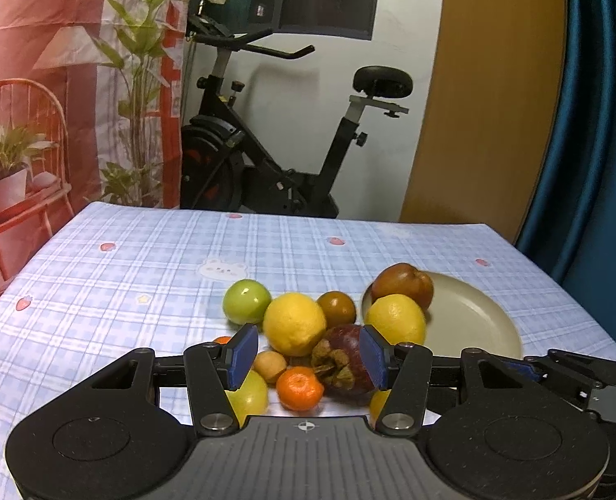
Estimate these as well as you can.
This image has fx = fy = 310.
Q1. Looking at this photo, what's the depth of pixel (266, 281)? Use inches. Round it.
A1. 14 in.

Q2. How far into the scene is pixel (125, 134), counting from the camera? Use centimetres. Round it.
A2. 82 cm.

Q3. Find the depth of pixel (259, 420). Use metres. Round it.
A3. 0.06 m.

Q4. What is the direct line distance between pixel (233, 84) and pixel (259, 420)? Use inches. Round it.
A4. 47 in.

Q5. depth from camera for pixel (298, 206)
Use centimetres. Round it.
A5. 116 cm.

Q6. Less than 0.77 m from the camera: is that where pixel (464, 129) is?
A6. Yes.

